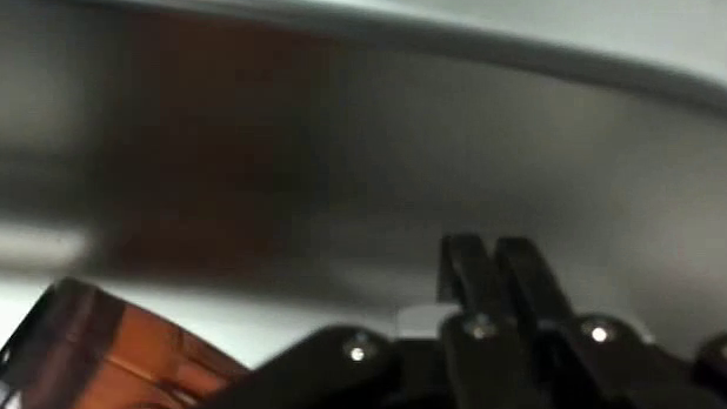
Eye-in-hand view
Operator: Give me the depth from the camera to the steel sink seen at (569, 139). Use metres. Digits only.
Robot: 0.251
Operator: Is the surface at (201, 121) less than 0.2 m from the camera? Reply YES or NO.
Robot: NO
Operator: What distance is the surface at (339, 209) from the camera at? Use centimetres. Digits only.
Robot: 31.1
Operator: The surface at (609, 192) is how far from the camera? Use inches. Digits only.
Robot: 10.8
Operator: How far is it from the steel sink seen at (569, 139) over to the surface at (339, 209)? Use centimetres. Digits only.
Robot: 9.2
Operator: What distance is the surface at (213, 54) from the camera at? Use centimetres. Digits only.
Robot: 22.3
